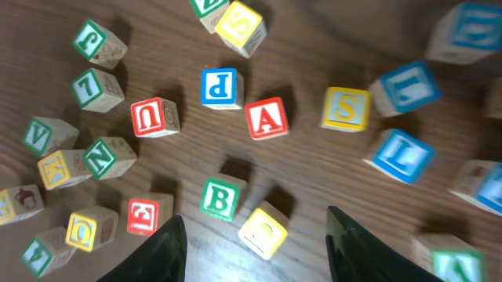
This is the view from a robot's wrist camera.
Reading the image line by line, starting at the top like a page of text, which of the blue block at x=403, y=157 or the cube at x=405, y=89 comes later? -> the blue block
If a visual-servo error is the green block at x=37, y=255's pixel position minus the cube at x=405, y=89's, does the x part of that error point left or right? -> left
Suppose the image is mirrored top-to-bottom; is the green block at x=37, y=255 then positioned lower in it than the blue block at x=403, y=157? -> no
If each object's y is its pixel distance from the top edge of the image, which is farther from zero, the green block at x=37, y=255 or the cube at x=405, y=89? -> the green block
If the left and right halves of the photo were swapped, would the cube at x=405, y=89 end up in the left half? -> yes
